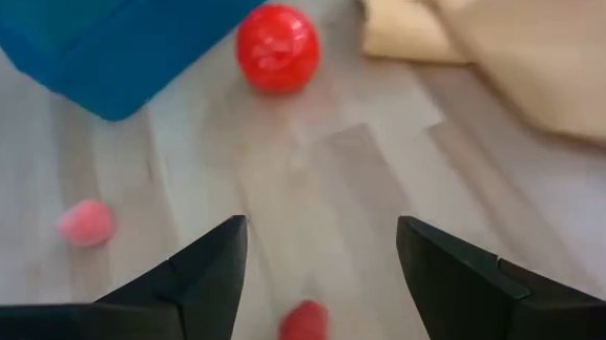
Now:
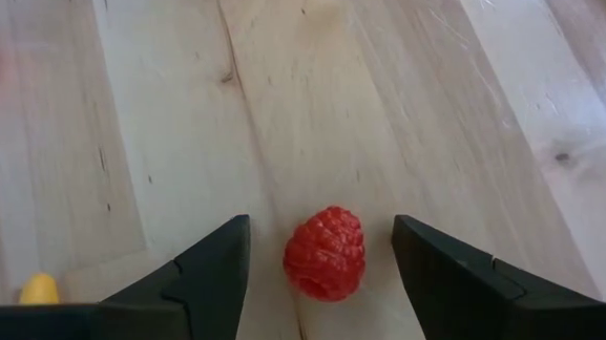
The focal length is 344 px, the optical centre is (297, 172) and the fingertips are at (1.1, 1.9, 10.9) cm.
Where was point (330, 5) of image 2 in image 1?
[302, 168]
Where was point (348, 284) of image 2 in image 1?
out of view
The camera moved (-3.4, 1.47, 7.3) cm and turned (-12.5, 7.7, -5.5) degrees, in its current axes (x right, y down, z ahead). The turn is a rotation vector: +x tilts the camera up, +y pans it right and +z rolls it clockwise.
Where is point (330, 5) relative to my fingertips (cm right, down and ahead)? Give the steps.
Match in image 1: (302, 168)
Lens distortion: small
Without the rotation = (302, 168) rotated by (12.5, -7.7, 5.5) degrees = (259, 89)
Disparity in y = 89 - 5 = 84 px
Pixels from centre = 89 - 172 = -83 px
Depth = (focal length · move down - pixels from centre · move ahead) / disparity = (344 · 1.47 - (-83) · 7.3) / 84 = (505.68 - (-605.9)) / 84 = 1111.58 / 84 = 13.2 cm
Right of the camera = (x - centre x) · depth / focal length = (330 - 297) · 13.2 / 344 = 1.3 cm
Down from the camera = (y - centre y) · depth / focal length = (5 - 172) · 13.2 / 344 = -6.4 cm
Offset = (right, down, depth) - fingertips = (1.3, -6.4, 13.2) - (1.1, 1.9, 10.9) = (0.2, -8.3, 2.3) cm
Is that point where the fingertips would close? no
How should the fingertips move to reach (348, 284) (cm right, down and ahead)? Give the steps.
Match in image 1: out of view, so can't triangulate
Estimated depth ≈ 9.8 cm
Right of the camera = (x - centre x) · depth / focal length = (348 - 297) · 9.8 / 344 = 1.5 cm
Down from the camera = (y - centre y) · depth / focal length = (284 - 172) · 9.8 / 344 = 3.2 cm
Offset = (right, down, depth) - fingertips = (1.5, 3.2, 9.8) - (1.1, 1.9, 10.9) = (0.4, 1.3, -1.1) cm
Is that point where the fingertips would close? yes
